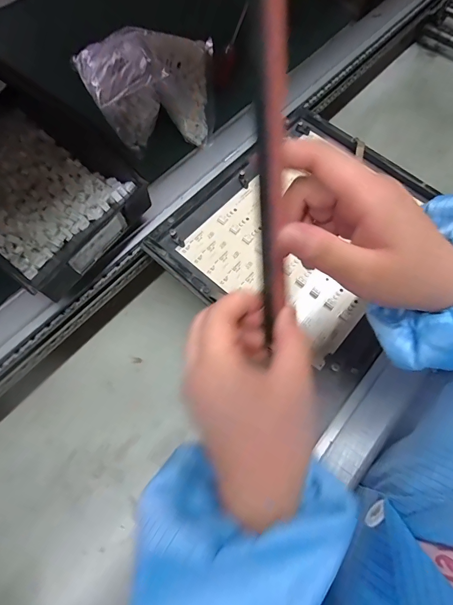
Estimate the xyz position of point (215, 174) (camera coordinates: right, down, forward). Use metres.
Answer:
(-0.013, -0.162, 0.424)

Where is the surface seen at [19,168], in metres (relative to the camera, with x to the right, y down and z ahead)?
(-0.228, -0.148, 0.379)

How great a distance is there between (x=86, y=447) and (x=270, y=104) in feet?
1.349

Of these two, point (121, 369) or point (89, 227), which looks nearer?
point (89, 227)

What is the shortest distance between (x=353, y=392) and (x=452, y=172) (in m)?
0.481

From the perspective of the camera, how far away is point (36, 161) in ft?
1.255

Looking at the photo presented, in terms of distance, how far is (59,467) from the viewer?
407 millimetres

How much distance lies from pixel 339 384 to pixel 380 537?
14.2 centimetres

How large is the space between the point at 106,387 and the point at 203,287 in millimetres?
194

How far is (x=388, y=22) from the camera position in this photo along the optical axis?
54.3 cm

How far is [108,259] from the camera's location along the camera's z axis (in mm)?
409

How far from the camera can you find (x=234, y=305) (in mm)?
202

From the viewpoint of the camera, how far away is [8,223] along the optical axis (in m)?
0.361

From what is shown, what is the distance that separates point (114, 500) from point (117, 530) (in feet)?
0.098

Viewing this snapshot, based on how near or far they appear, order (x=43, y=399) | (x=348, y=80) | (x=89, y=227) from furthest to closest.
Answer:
(x=348, y=80), (x=43, y=399), (x=89, y=227)

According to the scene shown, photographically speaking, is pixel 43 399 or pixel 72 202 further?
pixel 43 399

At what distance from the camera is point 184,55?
0.465 meters

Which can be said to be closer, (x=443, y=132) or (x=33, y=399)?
(x=33, y=399)

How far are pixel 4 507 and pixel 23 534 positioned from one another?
0.123 ft

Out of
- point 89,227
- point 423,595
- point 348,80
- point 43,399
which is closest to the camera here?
point 423,595

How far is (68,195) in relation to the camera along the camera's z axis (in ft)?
1.252

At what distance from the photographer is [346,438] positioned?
1.034ft

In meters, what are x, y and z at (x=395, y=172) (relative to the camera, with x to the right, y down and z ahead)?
(0.222, -0.170, 0.432)
